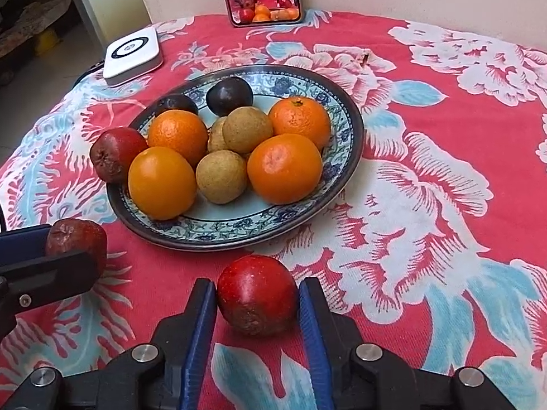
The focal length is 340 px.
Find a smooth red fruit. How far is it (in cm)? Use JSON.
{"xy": [257, 289], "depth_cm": 11.3}
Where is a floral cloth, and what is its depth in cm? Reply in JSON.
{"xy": [508, 231], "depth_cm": 13.4}
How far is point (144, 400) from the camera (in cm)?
6.5
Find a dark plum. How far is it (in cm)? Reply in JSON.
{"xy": [231, 92], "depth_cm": 20.2}
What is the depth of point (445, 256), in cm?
13.5
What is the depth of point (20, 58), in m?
2.183
